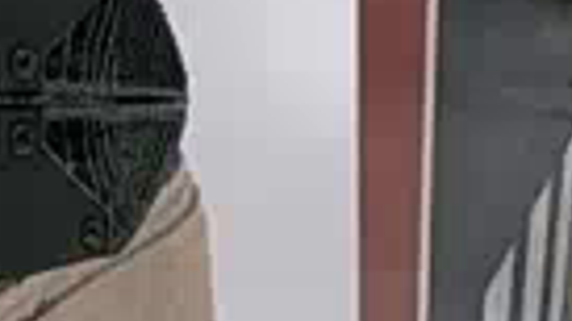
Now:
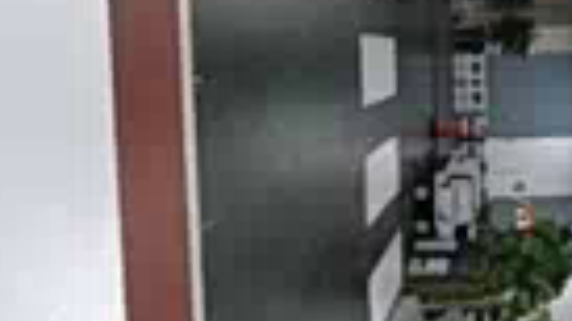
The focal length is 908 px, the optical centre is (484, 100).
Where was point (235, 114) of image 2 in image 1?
out of view
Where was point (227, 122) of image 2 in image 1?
out of view
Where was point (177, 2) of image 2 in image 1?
out of view
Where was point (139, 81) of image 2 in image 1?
out of view
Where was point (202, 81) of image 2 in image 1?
out of view
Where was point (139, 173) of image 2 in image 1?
out of view
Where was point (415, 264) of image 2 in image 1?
out of view
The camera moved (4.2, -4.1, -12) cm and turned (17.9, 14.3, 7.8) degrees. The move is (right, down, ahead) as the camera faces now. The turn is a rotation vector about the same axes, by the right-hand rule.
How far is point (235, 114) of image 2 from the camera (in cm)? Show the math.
In image 1: out of view, so can't triangulate
Depth by eye: about 376.6 cm
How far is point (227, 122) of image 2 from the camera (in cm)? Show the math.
In image 1: out of view, so can't triangulate
Depth by eye: about 368.3 cm
